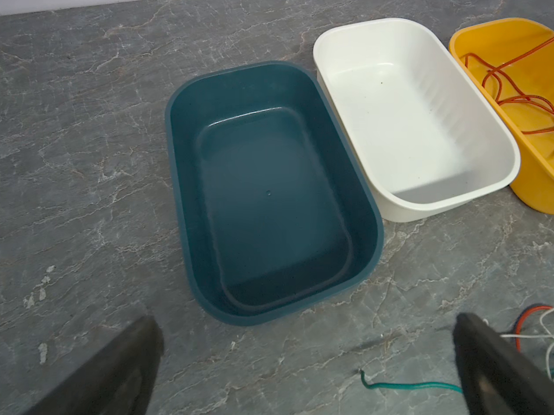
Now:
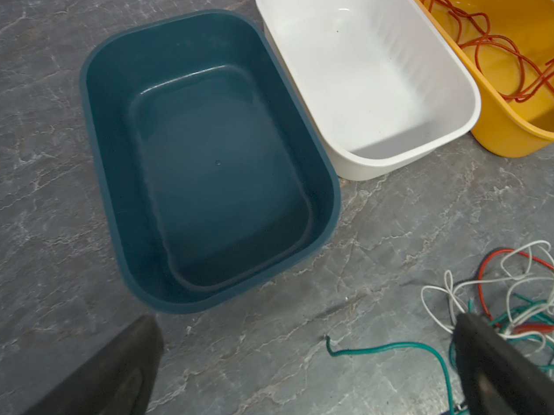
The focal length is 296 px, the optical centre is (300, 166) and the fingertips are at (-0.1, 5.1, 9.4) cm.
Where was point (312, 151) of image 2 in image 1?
[358, 190]
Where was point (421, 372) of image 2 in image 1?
out of view
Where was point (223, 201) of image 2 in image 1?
[271, 228]
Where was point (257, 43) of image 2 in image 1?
[312, 90]
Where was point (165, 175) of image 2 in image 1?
[222, 200]
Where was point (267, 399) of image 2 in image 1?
out of view
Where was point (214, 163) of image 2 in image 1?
[265, 193]
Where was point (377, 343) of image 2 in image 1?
[413, 381]
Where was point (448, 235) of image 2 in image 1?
[485, 285]
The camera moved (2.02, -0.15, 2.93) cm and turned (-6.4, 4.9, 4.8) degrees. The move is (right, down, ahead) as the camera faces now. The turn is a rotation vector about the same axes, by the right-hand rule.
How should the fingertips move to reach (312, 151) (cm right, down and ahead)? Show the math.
In image 1: (358, 190)
Lens distortion: small
Corrected for the turn = (358, 190) rotated by (6.4, -4.9, -4.8) degrees = (332, 153)
Disparity in x = 332 - 312 = 20 px
Pixels from centre = 332 - 300 = 32 px
Depth = (focal length · move right - pixels from centre · move ahead) / disparity = (296 · 2.02 - 32 · 2.93) / 20 = (597.92 - 93.76) / 20 = 504.16 / 20 = 25.2 cm
Right of the camera ≈ 1.0 cm
Down from the camera ≈ -1.1 cm
From the fingertips = (right, down, depth) - fingertips = (1.0, -1.1, 25.2) - (-0.1, 5.1, 9.4) = (1.1, -6.2, 15.8) cm
If I closed now, would that point be between the fingertips? no
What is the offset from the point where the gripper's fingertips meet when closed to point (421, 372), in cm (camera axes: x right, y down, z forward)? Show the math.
In image 1: out of view, so can't triangulate
Estimated depth ≈ 24.3 cm
Right of the camera ≈ 9.9 cm
Down from the camera ≈ 15.9 cm
From the fingertips = (right, down, depth) - fingertips = (9.9, 15.9, 24.3) - (-0.1, 5.1, 9.4) = (10.0, 10.8, 14.9) cm
If I closed now, would that point be between the fingertips? no
